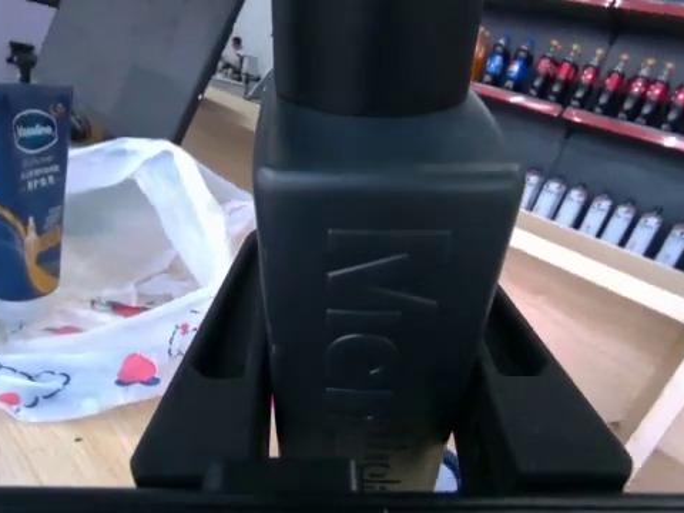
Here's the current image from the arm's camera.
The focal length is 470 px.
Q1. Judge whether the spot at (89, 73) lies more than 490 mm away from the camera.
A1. Yes

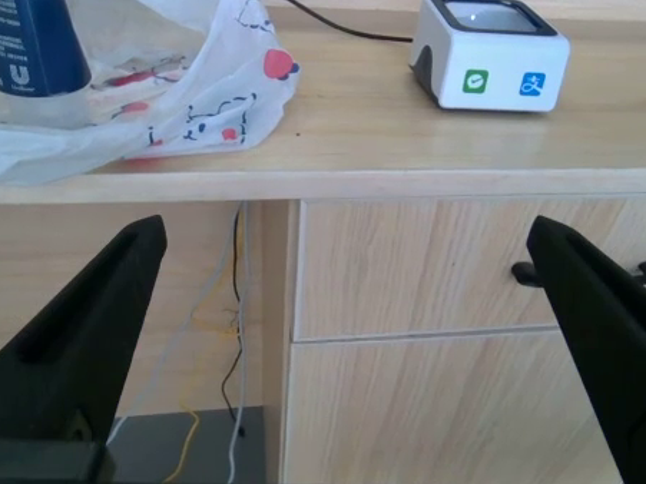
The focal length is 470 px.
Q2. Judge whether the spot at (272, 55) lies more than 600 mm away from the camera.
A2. No

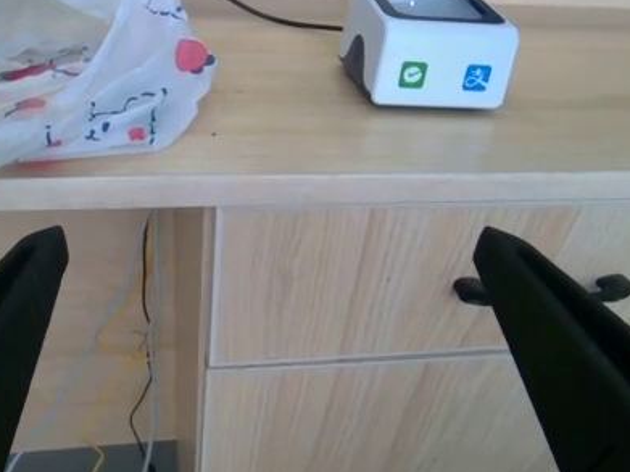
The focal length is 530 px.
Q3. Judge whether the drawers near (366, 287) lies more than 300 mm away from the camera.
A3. Yes

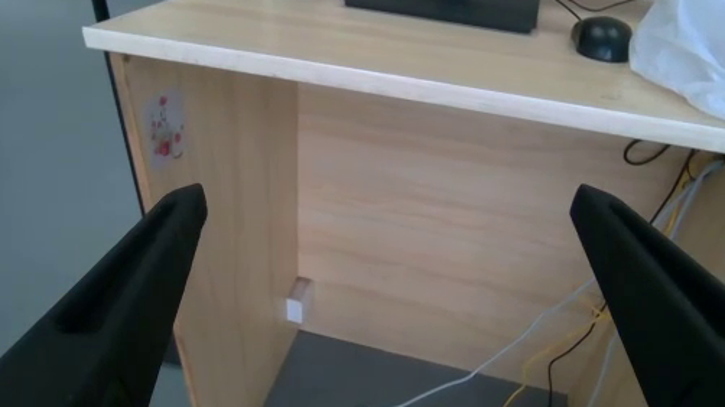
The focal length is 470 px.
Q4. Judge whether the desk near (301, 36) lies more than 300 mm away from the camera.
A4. Yes

